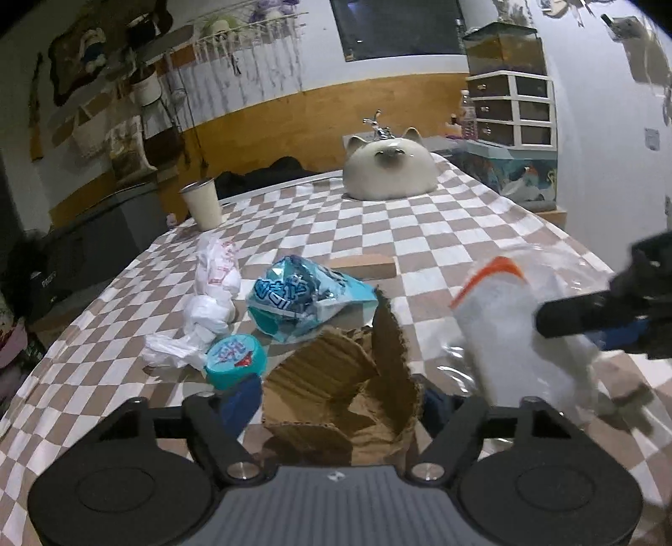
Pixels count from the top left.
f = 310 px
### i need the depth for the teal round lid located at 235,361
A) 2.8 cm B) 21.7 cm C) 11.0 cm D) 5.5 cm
B

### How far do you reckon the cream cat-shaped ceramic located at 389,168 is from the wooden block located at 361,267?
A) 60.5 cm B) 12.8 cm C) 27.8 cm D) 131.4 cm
C

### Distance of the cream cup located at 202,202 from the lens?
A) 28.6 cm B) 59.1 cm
B

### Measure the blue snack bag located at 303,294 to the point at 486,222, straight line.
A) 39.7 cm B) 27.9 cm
B

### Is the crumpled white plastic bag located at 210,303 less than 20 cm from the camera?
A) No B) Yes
A

